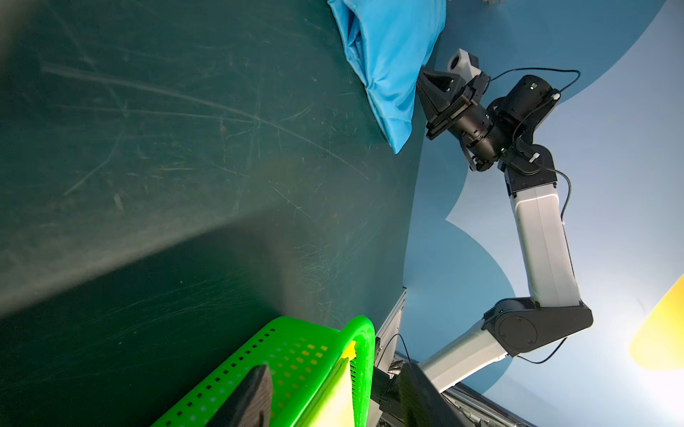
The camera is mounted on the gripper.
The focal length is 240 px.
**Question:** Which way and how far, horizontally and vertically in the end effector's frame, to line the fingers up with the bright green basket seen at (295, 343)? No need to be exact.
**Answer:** The alignment correction needed for the bright green basket seen at (295, 343) in the gripper's own frame is 4 centimeters left and 10 centimeters down.

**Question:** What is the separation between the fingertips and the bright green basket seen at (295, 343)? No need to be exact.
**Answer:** The separation between the fingertips and the bright green basket seen at (295, 343) measures 13 centimeters.

